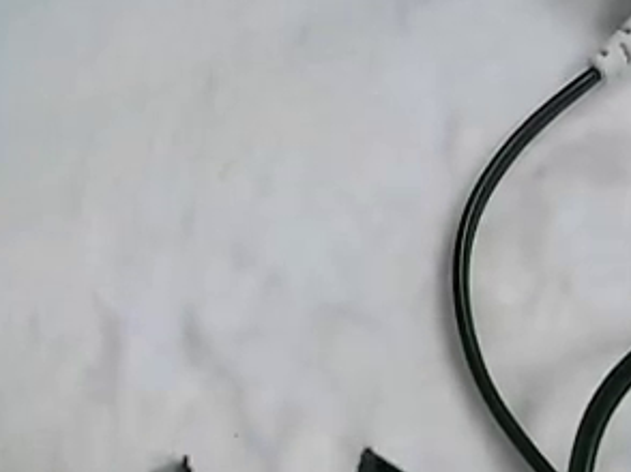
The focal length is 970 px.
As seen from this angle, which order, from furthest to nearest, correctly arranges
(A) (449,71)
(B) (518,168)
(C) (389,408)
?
1. (A) (449,71)
2. (B) (518,168)
3. (C) (389,408)

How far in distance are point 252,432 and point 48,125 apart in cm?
12.0

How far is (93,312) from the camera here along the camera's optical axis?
236 mm

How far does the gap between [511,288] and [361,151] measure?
55 millimetres

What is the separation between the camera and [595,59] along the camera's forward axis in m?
0.231

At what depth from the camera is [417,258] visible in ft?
0.733

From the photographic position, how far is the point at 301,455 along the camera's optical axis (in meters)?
0.202

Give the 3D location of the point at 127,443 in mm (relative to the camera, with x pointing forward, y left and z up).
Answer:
(213, 42, -46)

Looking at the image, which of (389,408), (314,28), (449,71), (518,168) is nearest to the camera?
(389,408)

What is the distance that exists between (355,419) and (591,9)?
0.123 meters

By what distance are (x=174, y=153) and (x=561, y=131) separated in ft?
0.323

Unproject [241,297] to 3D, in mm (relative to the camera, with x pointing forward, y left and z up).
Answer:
(228, 18, -14)

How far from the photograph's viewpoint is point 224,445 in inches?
8.15

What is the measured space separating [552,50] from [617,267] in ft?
0.215

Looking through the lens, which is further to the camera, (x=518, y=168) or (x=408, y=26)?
(x=408, y=26)

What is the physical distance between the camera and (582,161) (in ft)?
0.748

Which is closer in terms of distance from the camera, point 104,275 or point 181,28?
point 104,275

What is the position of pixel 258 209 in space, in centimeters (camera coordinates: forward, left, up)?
(24.2, 1.4, 0.7)

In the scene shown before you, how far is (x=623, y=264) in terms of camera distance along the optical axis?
8.30 inches

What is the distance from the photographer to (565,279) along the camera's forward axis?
8.33 inches

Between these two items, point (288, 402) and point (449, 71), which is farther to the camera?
point (449, 71)

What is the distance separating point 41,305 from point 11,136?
0.063 m

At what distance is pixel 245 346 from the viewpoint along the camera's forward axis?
220 mm
